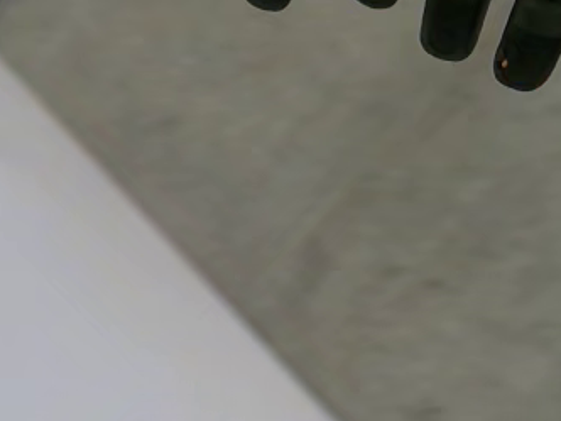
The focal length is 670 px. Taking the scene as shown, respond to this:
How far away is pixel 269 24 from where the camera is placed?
0.723 m

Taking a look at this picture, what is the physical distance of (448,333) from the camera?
62.0 centimetres

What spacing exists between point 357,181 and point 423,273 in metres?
0.111

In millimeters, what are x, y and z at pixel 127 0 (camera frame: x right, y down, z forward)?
(-186, -254, 808)

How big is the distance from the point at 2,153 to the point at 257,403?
0.359 meters

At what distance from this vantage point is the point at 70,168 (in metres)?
0.737

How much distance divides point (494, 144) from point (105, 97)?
1.505 feet

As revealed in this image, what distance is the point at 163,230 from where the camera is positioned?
29.84 inches

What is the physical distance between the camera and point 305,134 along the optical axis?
27.44 inches

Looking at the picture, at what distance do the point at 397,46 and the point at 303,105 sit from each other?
11.0 centimetres

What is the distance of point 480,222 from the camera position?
617mm

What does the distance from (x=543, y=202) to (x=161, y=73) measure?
0.439 m

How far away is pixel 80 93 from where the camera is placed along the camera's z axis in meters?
0.830

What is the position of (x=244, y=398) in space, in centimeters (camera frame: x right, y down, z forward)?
(-3.3, 16.9, 59.4)

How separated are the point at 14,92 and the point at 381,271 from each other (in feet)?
1.622

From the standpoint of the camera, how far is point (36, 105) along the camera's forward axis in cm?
81.9

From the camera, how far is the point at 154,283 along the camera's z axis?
654 millimetres

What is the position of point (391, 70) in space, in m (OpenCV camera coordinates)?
(0.107, -0.137, 0.664)
